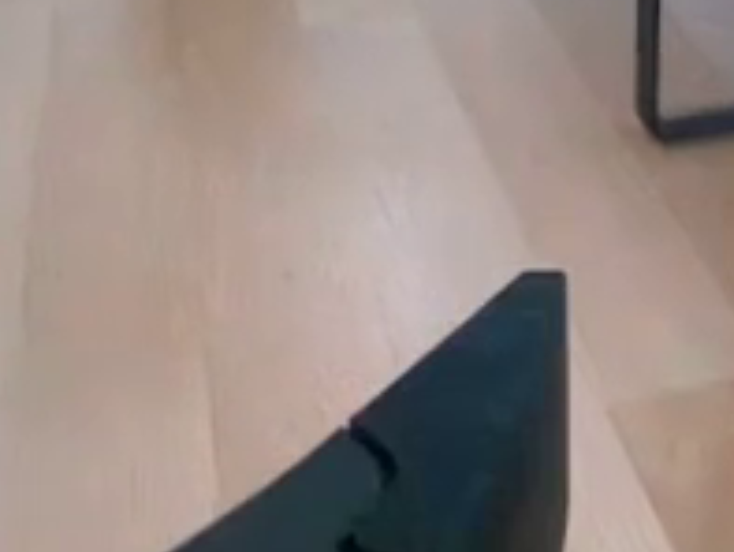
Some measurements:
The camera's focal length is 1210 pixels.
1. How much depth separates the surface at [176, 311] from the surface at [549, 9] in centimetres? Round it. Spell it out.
Thirteen centimetres.
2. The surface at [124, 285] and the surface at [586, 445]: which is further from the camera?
The surface at [124, 285].
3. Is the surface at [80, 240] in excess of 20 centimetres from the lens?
Yes.
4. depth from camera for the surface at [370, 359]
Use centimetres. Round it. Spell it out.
Thirty-three centimetres.
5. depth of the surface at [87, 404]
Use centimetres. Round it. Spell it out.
Thirty-two centimetres.
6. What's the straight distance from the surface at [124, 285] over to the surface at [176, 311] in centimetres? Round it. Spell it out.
Two centimetres.
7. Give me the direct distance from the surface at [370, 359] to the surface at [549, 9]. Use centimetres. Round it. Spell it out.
Twenty-one centimetres.
